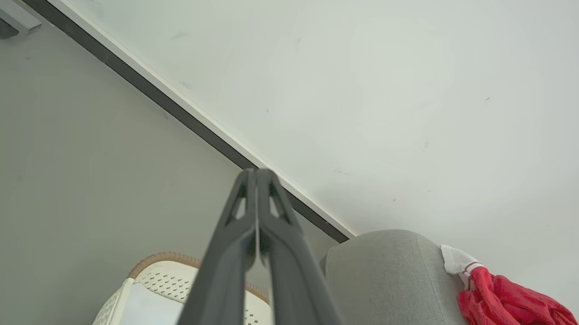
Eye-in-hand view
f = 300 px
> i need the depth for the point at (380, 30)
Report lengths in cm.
Maybe 66.3cm.
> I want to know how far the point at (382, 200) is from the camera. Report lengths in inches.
Roughly 38.6in.
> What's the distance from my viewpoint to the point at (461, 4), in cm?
The camera is 63.0cm from the point at (461, 4).
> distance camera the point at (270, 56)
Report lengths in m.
Its depth is about 0.699m.
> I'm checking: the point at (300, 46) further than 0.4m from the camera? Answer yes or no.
Yes.
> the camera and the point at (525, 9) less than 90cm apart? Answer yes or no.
Yes.
